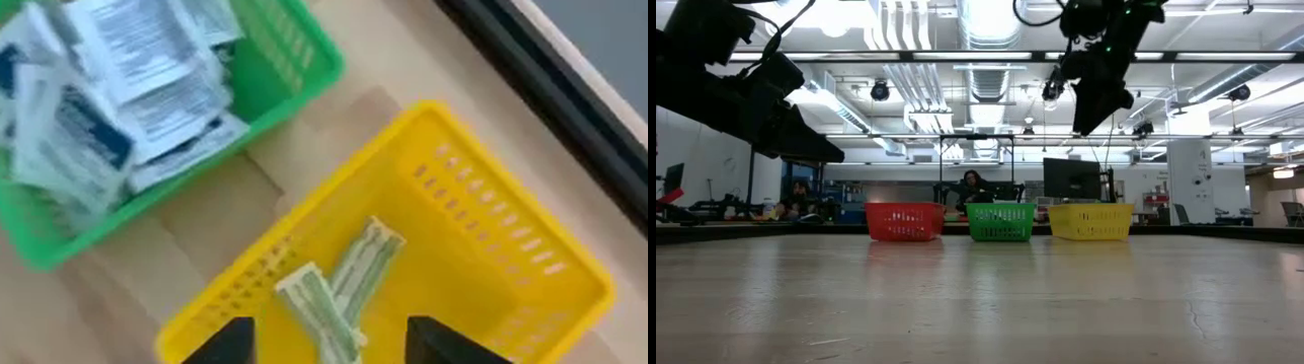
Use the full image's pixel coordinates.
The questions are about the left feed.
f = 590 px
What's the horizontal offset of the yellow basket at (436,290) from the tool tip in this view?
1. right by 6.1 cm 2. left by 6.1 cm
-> 1
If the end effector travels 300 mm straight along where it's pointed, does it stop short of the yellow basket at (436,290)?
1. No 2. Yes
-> 1
